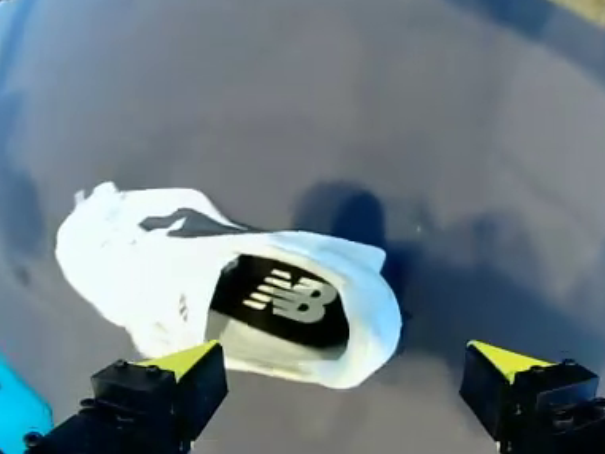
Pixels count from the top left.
If I'm looking through this camera, how far away is the dark insole seen at <286, 299> in m?
About 0.220m.
How far off is pixel <194, 132> from whoever took this picture in m?
Approximately 0.279m.
Which one is deeper in the image, pixel <148, 142> or pixel <534, 329>?
Farther: pixel <148, 142>
Say the depth of pixel <526, 132>. [m]
That's 0.225m.
How far apart are pixel <466, 432> and the dark insole seen at <286, 299> in real space, point to point in m?
My estimate is 0.195m.
What's the depth to pixel <107, 353> in m?
Looks like 0.291m.
